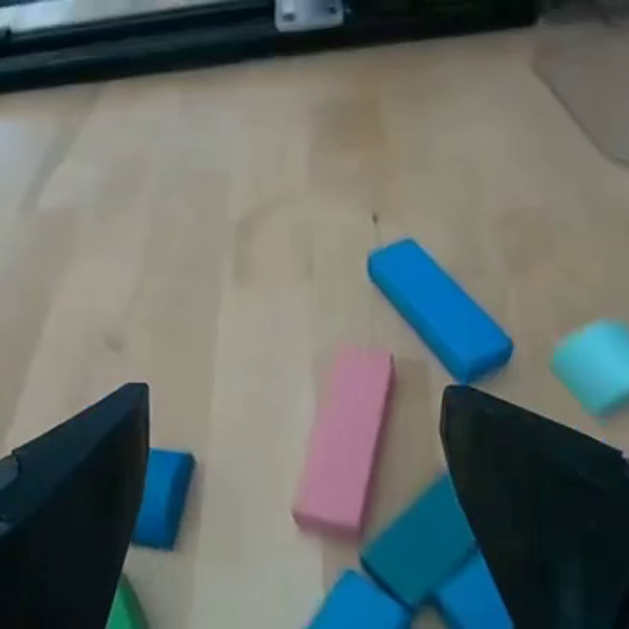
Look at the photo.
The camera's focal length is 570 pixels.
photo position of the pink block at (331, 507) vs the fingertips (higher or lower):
lower
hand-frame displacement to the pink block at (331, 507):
right 1.9 centimeters / down 7.5 centimeters / forward 6.9 centimeters
